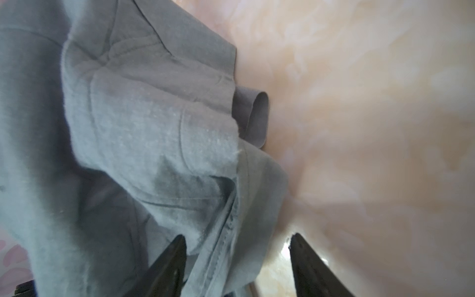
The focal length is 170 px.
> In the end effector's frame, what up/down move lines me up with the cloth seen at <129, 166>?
44 millimeters up.
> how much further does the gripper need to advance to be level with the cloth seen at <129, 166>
7 millimeters.
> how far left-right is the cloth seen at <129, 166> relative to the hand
51 millimeters to the left.
